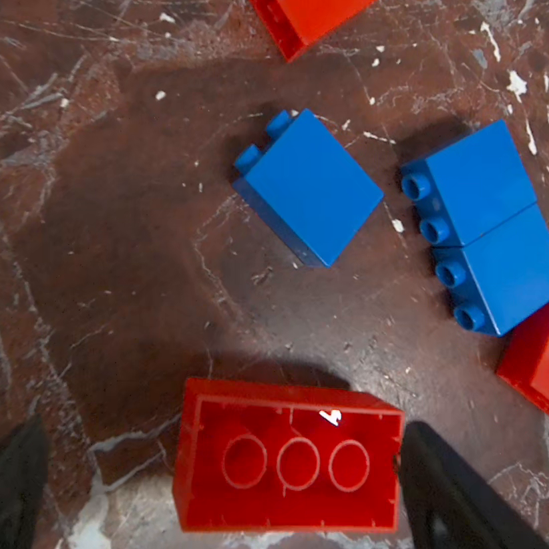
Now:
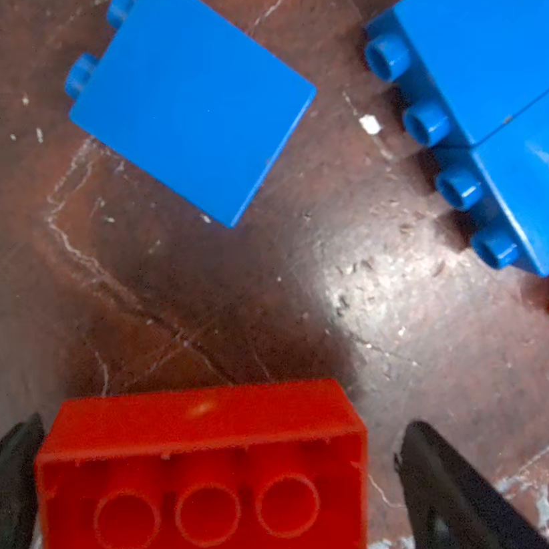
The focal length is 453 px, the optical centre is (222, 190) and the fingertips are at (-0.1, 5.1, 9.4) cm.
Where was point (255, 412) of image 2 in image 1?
[334, 392]
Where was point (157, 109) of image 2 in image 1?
[297, 185]
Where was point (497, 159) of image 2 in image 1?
[475, 258]
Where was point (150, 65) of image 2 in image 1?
[297, 159]
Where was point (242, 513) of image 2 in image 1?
[320, 466]
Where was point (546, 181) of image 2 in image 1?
[501, 277]
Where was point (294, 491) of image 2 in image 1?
[353, 455]
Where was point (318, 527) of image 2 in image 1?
[366, 485]
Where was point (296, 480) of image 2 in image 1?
[355, 446]
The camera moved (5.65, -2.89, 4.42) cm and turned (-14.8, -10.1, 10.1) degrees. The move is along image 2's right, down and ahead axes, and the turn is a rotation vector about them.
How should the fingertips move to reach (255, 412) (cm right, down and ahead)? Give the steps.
In image 1: (334, 392)
Lens distortion: small
With the camera's turn undone = (334, 392) rotated by (14.8, 10.1, -10.1) degrees = (436, 243)
Parallax in x = 436 − 255 = 181 px
Pixels from centre = 436 − 222 = 214 px
Depth = (focal length × move right − pixels from centre × move ahead) / parallax = (453 × 5.65 − 214 × 4.42) / 181 = (2559.45 − 945.88) / 181 = 1613.57 / 181 = 8.9 cm
Right of the camera ≈ 0.6 cm
Down from the camera ≈ 4.1 cm
From the fingertips = (right, down, depth) − fingertips = (0.6, 4.1, 8.9) − (-0.1, 5.1, 9.4) = (0.7, -1.0, -0.5) cm
Is that point where the fingertips would close? maybe
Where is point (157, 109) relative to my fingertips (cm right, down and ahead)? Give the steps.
In image 1: (297, 185)
Lens distortion: small
With the camera's turn undone = (297, 185) rotated by (14.8, 10.1, -10.1) degrees = (374, 40)
Parallax in x = 374 − 157 = 217 px
Pixels from centre = 374 − 222 = 152 px
Depth = (focal length × move right − pixels from centre × move ahead) / parallax = (453 × 5.65 − 152 × 4.42) / 217 = (2559.45 − 671.84) / 217 = 1887.61 / 217 = 8.7 cm
Right of the camera = (x − centre x) × depth / focal length = (157 − 222) × 8.7 / 453 = -1.2 cm
Down from the camera = (y − centre y) × depth / focal length = (109 − 190) × 8.7 / 453 = -1.6 cm
From the fingertips = (right, down, depth) − fingertips = (-1.2, -1.6, 8.7) − (-0.1, 5.1, 9.4) = (-1.1, -6.7, -0.7) cm
Is that point where the fingertips would close? no
